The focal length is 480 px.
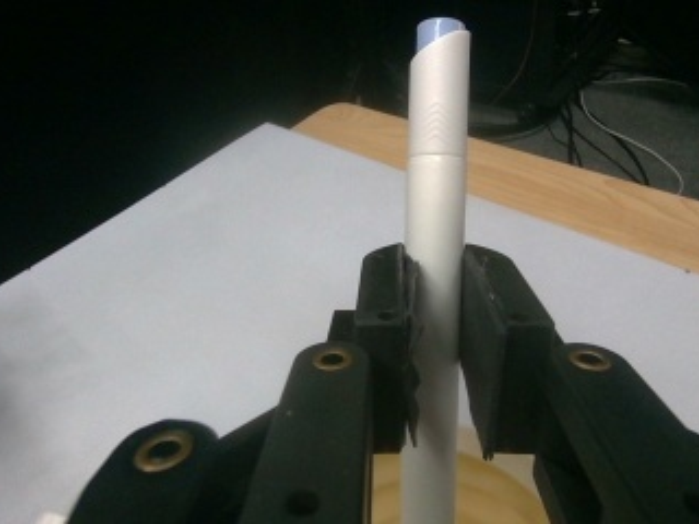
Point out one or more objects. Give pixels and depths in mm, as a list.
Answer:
- white pen (437, 219): 92 mm

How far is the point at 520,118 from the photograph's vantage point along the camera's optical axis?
5.072ft

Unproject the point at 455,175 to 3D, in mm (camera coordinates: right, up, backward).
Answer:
(21, 17, -91)

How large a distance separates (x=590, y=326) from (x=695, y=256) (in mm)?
113

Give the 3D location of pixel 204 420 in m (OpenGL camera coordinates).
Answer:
(-0.078, -0.085, -0.262)

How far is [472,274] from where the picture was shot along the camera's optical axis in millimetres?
88

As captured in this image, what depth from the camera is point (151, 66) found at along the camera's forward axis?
66.9 cm

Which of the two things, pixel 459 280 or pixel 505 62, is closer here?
pixel 459 280

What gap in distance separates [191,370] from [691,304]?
0.289 meters

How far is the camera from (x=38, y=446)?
27.2cm

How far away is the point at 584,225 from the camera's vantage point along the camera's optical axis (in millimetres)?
335

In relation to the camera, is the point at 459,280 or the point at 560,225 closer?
the point at 459,280

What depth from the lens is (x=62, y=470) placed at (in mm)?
259

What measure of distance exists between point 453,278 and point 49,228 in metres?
0.613

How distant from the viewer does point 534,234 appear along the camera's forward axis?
0.311 metres

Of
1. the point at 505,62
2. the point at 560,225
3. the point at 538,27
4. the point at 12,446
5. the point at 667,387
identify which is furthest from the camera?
the point at 505,62

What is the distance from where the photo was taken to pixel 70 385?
29.9 cm

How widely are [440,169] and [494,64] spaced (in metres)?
1.484
